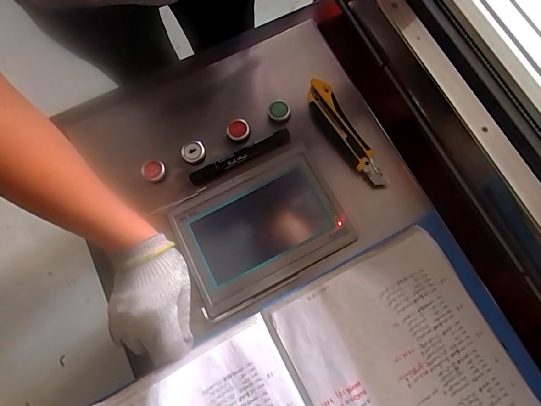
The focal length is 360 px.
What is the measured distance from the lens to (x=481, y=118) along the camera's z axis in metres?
0.335

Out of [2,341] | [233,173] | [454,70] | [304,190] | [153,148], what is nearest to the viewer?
[454,70]

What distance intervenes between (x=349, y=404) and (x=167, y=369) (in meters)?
0.190

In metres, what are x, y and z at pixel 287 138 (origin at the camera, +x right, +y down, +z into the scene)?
(0.022, -0.082, 0.458)

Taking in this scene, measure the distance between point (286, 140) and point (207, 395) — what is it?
0.988 feet

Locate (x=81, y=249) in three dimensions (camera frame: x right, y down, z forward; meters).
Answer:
(-0.589, 0.145, 1.189)

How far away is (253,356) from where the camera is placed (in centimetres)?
38.6

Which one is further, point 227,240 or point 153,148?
point 227,240

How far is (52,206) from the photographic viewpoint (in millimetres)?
322

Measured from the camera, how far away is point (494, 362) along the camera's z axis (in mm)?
366

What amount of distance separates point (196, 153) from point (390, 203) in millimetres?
250

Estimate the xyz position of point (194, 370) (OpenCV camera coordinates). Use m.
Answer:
(-0.078, 0.175, 0.383)

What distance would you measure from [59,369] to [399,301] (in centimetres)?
108.7

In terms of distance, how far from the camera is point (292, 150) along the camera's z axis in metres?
0.453

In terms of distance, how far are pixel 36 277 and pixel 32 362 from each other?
0.246m

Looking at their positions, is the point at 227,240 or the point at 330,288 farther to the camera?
the point at 227,240

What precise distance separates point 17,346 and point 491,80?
136.0cm

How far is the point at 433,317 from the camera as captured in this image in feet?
1.260

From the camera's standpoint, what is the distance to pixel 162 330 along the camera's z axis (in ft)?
1.224

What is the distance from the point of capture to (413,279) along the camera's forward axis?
393mm

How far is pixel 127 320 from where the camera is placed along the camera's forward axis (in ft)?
1.239

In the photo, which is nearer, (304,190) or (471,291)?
(471,291)

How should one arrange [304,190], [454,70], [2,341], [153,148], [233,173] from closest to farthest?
[454,70] < [233,173] < [153,148] < [304,190] < [2,341]
